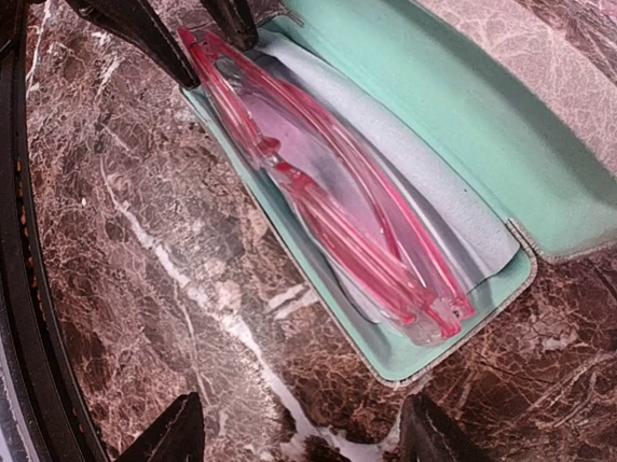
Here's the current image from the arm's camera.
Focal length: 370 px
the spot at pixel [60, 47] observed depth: 9.0 in
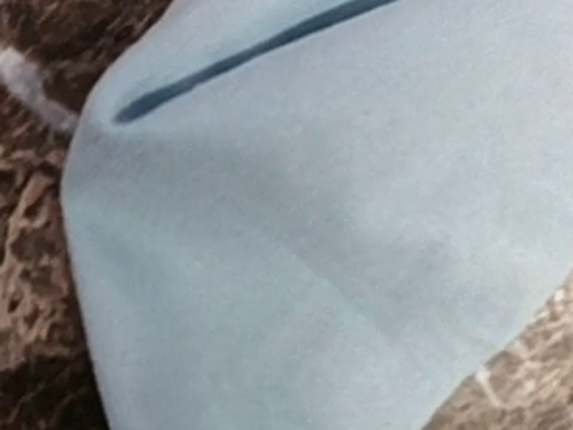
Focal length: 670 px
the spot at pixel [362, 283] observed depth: 3.6 in
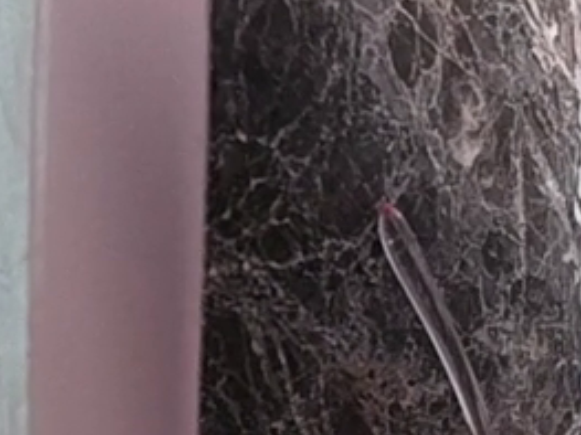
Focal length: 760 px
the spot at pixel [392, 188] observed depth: 6.7 in
